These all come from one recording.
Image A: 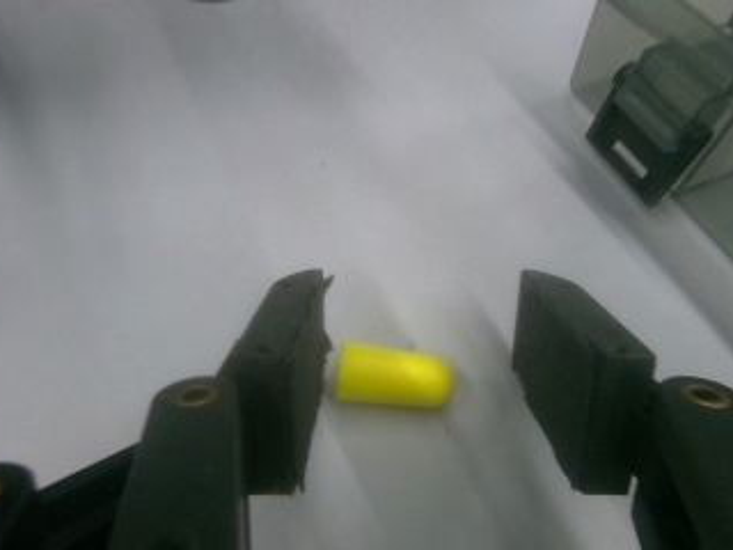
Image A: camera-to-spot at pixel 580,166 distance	14.1 cm
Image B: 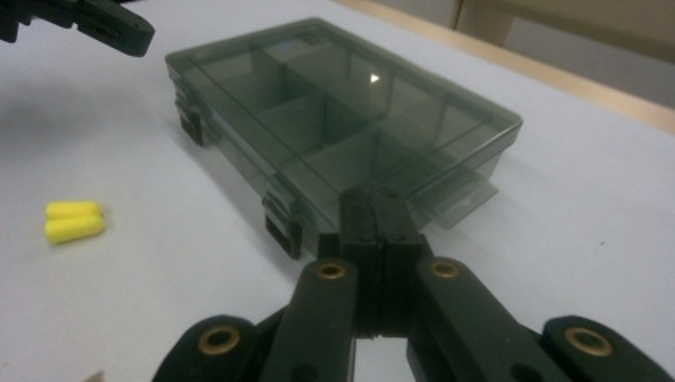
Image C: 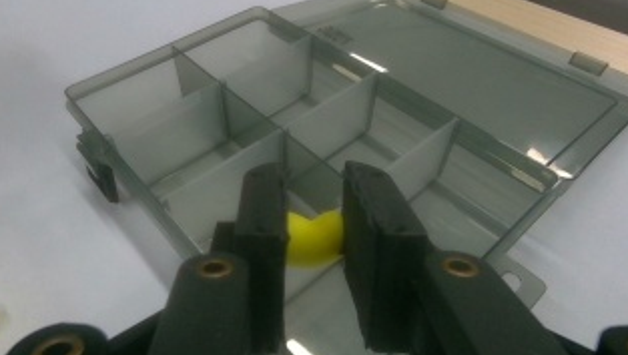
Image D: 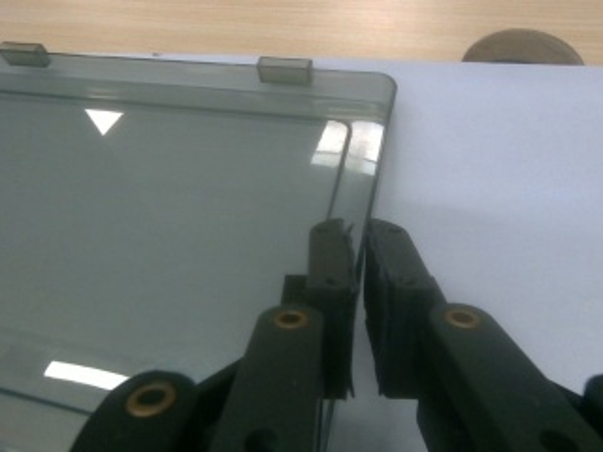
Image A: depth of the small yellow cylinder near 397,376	10.2 cm
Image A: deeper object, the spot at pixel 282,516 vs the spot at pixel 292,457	the spot at pixel 282,516
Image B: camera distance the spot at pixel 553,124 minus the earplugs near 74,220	9.4 cm
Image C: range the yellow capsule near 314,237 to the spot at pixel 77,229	16.6 cm
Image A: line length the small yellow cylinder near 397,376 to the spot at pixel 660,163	8.1 cm
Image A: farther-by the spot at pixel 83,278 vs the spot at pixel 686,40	2.3 cm
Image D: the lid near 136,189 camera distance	14.7 cm
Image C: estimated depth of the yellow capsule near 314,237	9.1 cm
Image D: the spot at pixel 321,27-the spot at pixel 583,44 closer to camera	the spot at pixel 583,44
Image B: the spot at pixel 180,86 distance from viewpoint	22.6 cm
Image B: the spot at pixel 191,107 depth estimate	22.0 cm
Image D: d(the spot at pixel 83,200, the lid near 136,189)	2.1 cm
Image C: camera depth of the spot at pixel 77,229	20.7 cm
